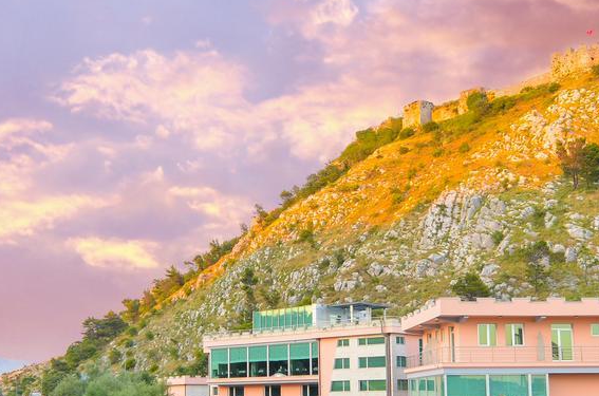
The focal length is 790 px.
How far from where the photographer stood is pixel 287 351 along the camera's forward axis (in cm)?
6891

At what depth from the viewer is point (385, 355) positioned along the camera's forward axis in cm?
6249

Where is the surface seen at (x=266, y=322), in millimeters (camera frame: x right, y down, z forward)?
(-3203, 12085, 75529)

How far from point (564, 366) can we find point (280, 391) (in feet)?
93.9

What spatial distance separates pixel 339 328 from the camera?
65.3 meters

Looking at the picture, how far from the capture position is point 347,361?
212ft

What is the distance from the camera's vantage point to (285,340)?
228 feet

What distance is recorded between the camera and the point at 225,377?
73416 mm

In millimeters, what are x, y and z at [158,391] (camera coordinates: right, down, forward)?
(-13226, 18358, 72184)

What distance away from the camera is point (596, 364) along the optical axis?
4712 centimetres

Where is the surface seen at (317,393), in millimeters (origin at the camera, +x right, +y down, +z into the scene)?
(1468, 16532, 66092)

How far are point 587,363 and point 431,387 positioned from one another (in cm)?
858

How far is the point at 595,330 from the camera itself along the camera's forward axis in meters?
48.4

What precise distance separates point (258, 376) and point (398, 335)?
48.3ft

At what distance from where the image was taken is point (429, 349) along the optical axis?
5192cm
